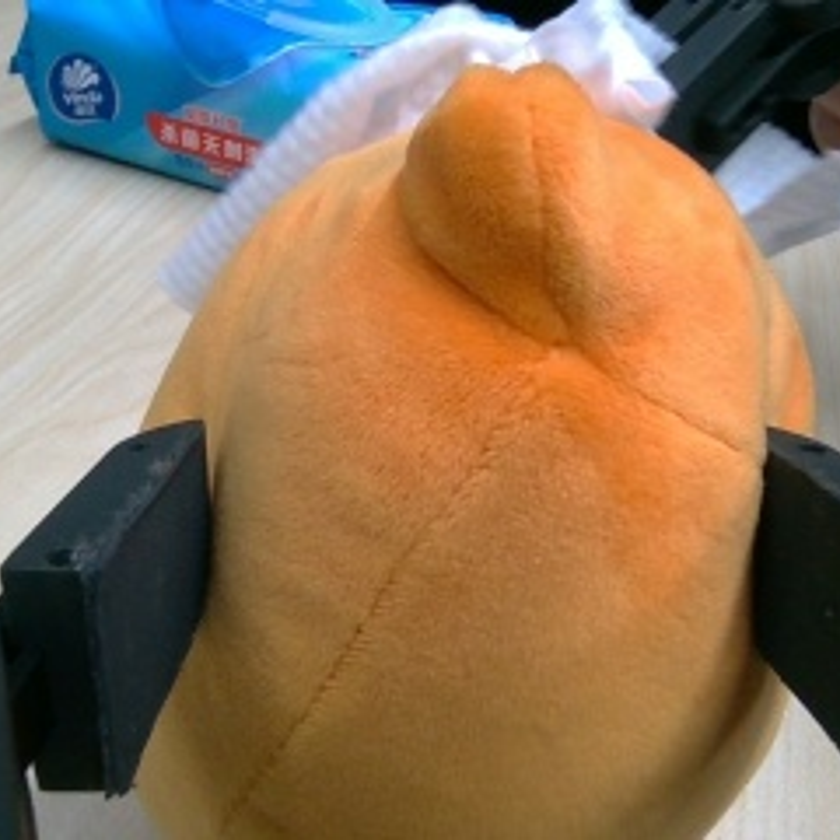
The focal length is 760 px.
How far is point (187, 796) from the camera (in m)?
0.086
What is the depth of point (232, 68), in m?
0.291
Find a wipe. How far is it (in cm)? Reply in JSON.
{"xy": [796, 190], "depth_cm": 13.7}
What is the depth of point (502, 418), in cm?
7.6
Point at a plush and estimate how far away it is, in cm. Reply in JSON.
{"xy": [491, 372], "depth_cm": 7.6}
